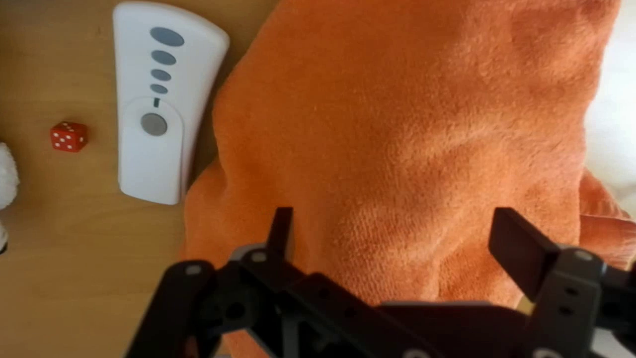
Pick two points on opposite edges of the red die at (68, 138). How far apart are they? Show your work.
True size ≈ 2.0 cm
Edge pixels: (67, 151), (70, 122)
Size in the image = √((70 - 67)² + (151 - 122)²) = 29 px
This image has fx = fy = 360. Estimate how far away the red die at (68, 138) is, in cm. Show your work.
Depth = focal length × true size / size in the image = 360 × 2.0 / 29 = 24.8 cm
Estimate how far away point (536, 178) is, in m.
0.197
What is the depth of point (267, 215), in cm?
19.4
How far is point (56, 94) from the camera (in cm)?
23.9
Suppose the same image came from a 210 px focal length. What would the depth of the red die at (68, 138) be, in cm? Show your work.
Depth = focal length × true size / size in the image = 210 × 2.0 / 29 = 14.5 cm
